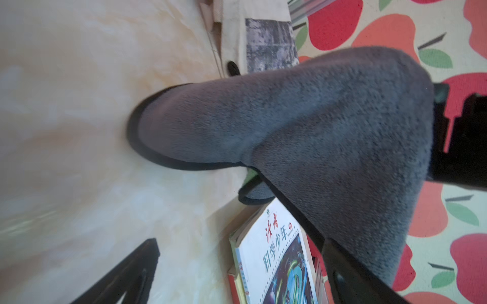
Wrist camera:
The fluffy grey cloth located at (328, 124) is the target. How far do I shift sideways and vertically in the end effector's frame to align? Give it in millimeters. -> 47 mm right, 58 mm up
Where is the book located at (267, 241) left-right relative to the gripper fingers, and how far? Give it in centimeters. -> 3.9 cm right
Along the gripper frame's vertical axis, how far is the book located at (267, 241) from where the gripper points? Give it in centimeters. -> 13.3 cm down
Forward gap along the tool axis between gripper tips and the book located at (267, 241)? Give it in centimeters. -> 9.9 cm
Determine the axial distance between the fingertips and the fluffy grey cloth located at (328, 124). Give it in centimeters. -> 2.5 cm
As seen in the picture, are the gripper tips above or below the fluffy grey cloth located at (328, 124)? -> below
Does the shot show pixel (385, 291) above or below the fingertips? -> below
